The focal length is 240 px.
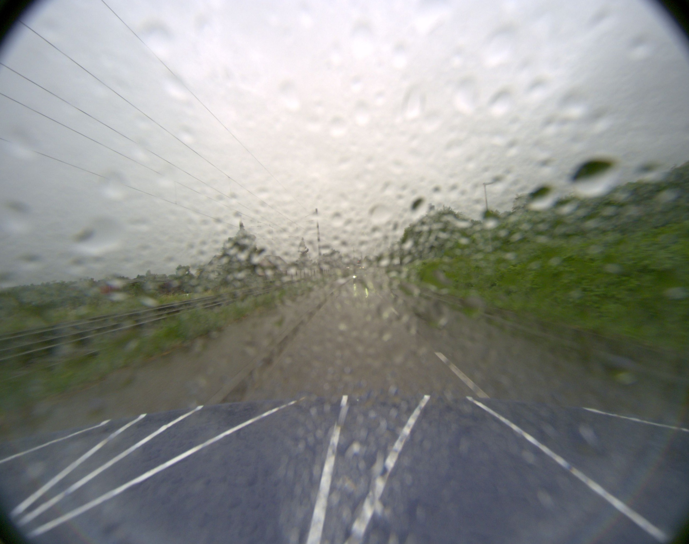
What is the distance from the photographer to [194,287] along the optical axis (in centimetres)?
4412

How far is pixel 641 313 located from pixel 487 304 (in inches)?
163

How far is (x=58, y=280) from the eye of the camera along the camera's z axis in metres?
28.4

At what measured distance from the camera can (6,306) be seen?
71.0ft

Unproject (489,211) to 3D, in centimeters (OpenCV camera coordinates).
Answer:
(878, -383, 1478)

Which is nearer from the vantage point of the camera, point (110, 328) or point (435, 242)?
point (110, 328)

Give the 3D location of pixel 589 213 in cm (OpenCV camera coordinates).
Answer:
(1188, -298, 1181)

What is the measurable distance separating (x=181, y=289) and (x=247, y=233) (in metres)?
18.2

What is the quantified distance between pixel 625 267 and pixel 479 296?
4.94 meters

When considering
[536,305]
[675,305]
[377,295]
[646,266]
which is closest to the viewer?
[675,305]

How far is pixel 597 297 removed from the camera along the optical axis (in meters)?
5.34

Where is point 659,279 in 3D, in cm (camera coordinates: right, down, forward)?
(570, 9, 439)

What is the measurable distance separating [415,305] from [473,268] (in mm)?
4265

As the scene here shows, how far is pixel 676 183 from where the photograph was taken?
8725 millimetres

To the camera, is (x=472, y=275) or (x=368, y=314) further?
(x=472, y=275)

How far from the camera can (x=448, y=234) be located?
1872 inches

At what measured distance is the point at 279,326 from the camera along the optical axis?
23.0ft

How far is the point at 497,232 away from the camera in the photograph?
21108 mm

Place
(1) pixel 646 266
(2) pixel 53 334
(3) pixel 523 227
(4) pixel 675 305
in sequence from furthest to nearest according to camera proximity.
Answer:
(3) pixel 523 227 > (2) pixel 53 334 > (1) pixel 646 266 > (4) pixel 675 305

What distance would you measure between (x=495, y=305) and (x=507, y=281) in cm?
141

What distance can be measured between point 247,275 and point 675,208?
33.6 metres

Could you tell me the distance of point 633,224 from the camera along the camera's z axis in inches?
403

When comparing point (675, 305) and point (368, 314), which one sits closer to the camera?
point (675, 305)
